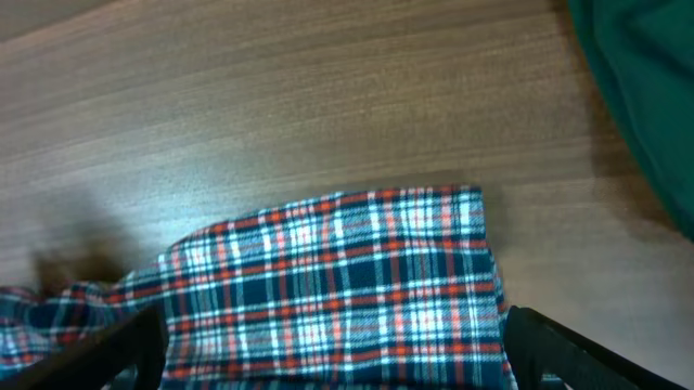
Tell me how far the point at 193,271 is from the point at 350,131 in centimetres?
17.0

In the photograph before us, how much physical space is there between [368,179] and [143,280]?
0.198 meters

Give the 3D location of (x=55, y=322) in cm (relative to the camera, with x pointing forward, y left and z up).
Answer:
(27.6, 22.8, -10.2)

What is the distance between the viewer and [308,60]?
0.957 ft

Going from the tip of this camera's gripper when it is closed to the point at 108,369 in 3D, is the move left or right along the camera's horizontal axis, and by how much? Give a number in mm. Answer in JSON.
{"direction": "left", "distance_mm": 47}

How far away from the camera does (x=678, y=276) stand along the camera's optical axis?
213 millimetres

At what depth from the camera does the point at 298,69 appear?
293mm

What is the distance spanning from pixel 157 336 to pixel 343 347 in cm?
19.0

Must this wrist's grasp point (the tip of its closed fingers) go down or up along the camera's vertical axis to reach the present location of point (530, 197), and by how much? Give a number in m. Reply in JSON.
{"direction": "up", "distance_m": 0.032}

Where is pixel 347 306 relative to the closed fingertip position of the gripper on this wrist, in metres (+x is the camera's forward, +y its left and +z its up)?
(0.165, -0.003, -0.048)

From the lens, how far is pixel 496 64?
254 millimetres

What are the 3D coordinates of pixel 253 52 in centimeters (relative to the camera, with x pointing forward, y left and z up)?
(30.6, 7.9, 12.4)

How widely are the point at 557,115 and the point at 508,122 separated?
3.2 cm

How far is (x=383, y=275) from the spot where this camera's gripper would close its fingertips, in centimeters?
16.4

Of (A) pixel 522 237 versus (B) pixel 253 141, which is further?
(B) pixel 253 141

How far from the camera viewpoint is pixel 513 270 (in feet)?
0.777

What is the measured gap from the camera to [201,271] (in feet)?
0.933

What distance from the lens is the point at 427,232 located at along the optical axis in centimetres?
24.5

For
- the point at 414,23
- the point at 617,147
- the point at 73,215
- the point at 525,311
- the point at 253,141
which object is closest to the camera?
the point at 525,311

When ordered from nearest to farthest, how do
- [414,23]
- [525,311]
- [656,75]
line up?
1. [525,311]
2. [656,75]
3. [414,23]

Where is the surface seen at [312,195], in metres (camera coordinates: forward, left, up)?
(0.278, 0.024, -0.001)

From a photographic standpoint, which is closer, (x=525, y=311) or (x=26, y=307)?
(x=525, y=311)

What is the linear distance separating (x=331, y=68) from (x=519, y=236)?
19.0cm

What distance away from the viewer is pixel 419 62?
0.879 feet

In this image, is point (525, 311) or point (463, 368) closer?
point (525, 311)

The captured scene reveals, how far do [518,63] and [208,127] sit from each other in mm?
254

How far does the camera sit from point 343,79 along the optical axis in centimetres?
28.2
